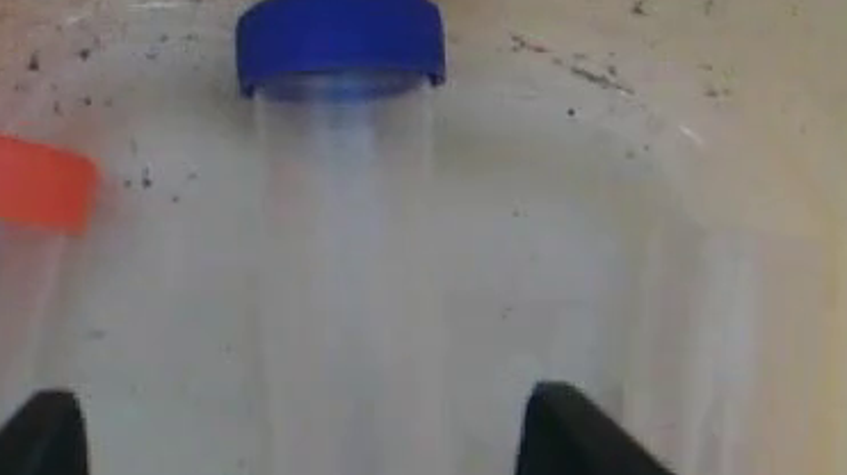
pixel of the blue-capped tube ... [345, 263]
